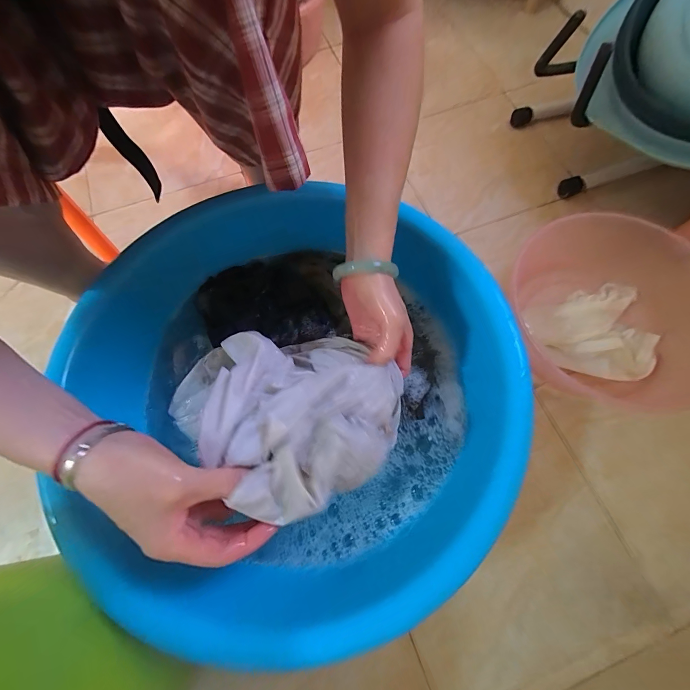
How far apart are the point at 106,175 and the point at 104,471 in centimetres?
66.6

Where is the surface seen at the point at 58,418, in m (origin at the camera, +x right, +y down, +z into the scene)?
(-0.199, 0.051, 0.228)

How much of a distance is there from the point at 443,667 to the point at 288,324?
46.2 centimetres

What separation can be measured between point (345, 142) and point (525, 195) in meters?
0.482

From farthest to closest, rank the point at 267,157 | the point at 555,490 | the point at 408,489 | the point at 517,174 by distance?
the point at 517,174 → the point at 555,490 → the point at 408,489 → the point at 267,157

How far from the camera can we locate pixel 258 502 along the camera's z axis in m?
0.248

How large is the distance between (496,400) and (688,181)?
56.3 centimetres

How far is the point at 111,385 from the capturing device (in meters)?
0.394

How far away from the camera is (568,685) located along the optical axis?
0.387 metres

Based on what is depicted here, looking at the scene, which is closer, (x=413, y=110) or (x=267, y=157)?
(x=267, y=157)

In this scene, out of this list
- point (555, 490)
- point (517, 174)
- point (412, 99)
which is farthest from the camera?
point (517, 174)

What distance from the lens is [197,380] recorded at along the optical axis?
1.375ft

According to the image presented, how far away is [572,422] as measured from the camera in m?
0.483

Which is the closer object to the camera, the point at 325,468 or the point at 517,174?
the point at 325,468

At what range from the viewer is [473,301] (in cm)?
38.8

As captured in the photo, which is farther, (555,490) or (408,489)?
(555,490)

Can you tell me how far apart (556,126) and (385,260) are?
64.2cm

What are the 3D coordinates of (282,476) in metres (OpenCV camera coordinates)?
(-0.048, 0.102, 0.255)

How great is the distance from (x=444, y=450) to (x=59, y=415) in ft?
1.196

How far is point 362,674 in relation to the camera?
0.392 m

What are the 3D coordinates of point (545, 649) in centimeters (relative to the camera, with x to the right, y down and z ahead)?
(24.5, 37.1, 40.1)

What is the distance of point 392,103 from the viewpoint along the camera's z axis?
0.944ft

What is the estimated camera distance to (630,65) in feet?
1.552
